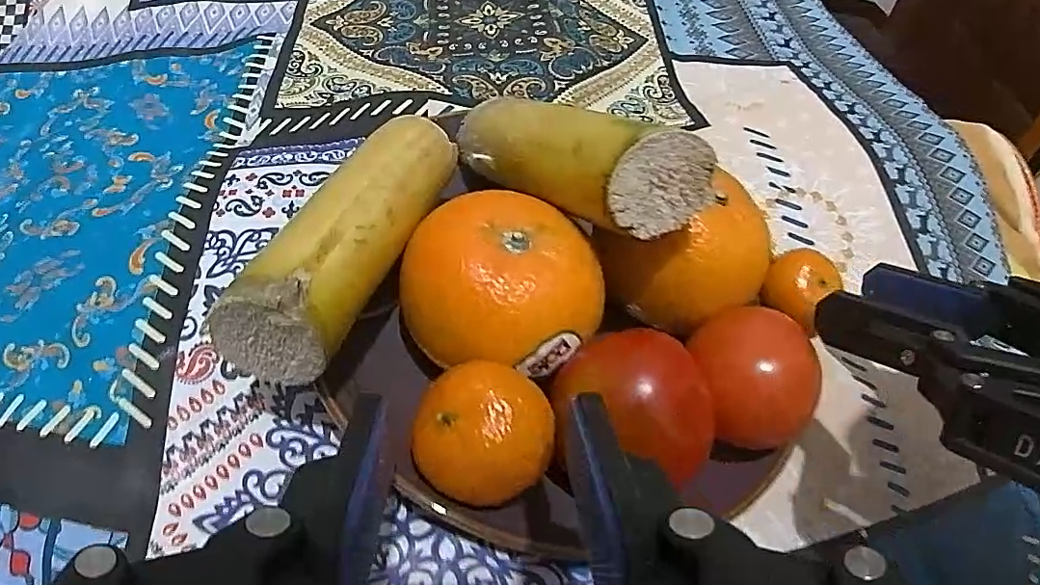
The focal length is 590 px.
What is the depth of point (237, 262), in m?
0.202
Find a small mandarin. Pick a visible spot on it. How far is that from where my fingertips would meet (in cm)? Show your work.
Where the fingertips would meet: at (484, 415), depth ≈ 13.1 cm
Small mandarin: at (481, 432), depth ≈ 14.0 cm
Forward = object depth - fingertip depth = 14.0 - 13.1 = 0.9 cm
Right of the fingertips ≈ -0.1 cm
Down from the fingertips ≈ 0.7 cm
Distance = √(forward² + right² + down²) = √(0.9² + (-0.1)² + 0.7²) = 1.1 cm
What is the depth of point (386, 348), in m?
0.184
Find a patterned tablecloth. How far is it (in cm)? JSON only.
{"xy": [31, 218], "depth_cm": 20.6}
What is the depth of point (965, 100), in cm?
146.1
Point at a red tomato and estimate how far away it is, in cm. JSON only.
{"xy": [638, 401], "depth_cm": 14.4}
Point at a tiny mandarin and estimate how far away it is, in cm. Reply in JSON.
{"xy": [802, 287], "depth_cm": 19.5}
